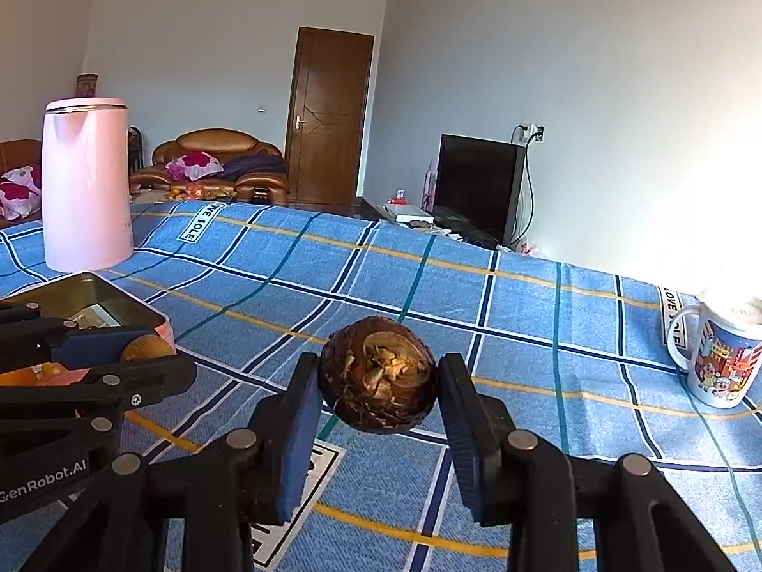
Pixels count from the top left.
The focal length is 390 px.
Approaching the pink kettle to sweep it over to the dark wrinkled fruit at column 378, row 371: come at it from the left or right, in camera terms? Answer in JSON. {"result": "left"}
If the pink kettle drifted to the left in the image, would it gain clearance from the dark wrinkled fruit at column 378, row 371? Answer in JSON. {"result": "yes"}
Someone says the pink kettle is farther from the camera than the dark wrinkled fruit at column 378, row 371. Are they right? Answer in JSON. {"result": "yes"}
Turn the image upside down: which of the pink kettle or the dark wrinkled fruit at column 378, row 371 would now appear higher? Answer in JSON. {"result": "the dark wrinkled fruit"}
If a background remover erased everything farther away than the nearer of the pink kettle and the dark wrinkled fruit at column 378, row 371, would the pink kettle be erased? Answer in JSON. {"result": "yes"}
